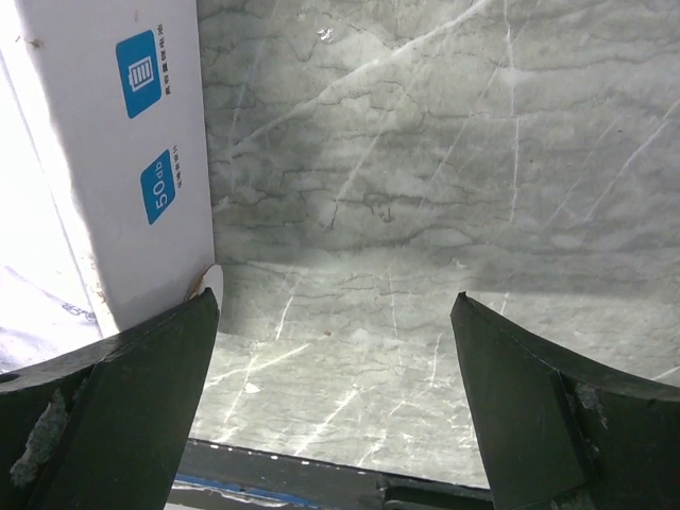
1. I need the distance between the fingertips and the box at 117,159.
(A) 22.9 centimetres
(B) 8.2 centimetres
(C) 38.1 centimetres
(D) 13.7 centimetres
(B)
